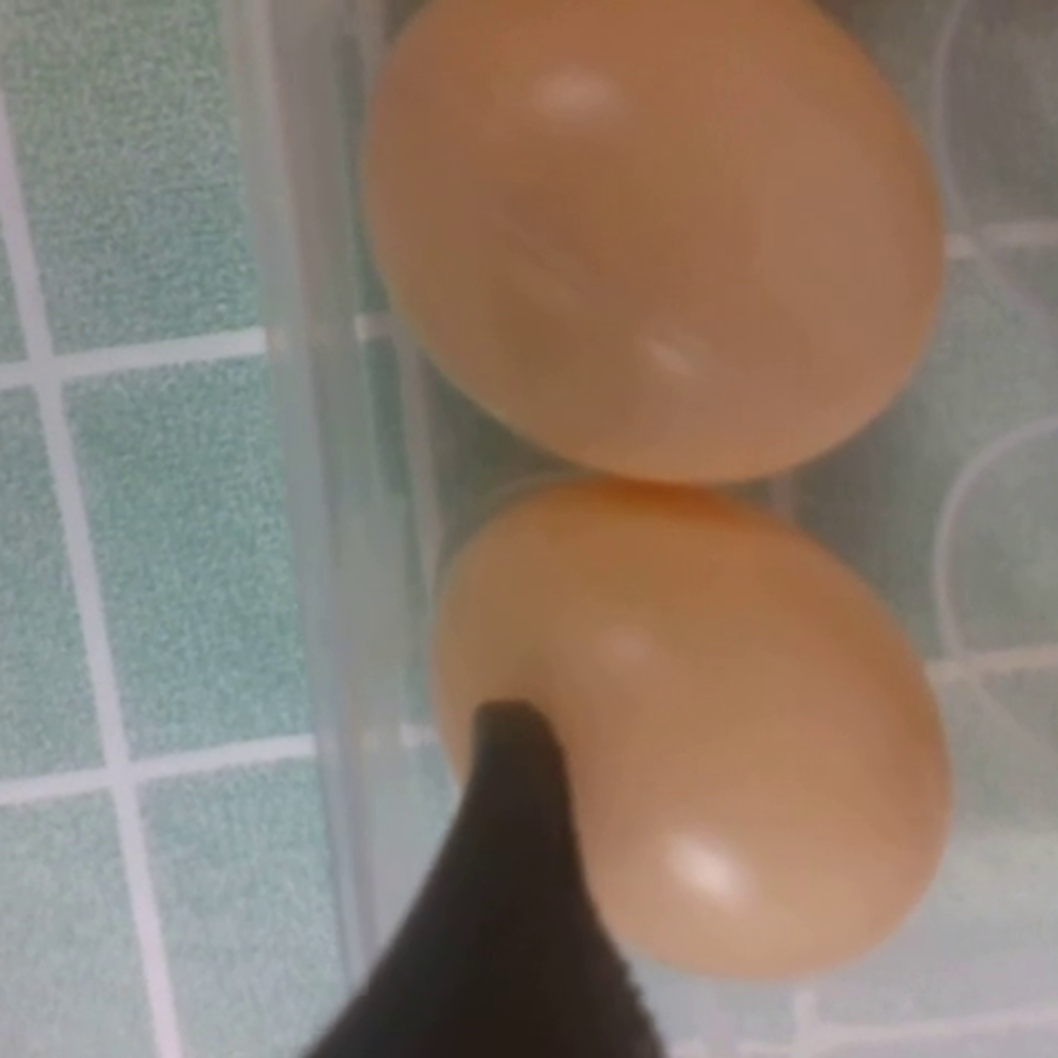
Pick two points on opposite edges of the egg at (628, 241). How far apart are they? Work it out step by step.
Physical span ≈ 4.8 cm
Edges: (372, 241), (941, 241)
Span in the image = 941 − 372 = 569 px
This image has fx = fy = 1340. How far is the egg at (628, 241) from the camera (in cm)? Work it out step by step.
Distance from the camera = focal length × physical span ÷ span in the image = 1340 × 4.8 ÷ 569 = 11.3 cm
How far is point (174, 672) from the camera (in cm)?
15.7
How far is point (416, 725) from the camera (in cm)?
16.0
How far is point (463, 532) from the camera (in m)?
0.15
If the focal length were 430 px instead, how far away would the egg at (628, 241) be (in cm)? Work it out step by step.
Distance from the camera = focal length × physical span ÷ span in the image = 430 × 4.8 ÷ 569 = 3.6 cm
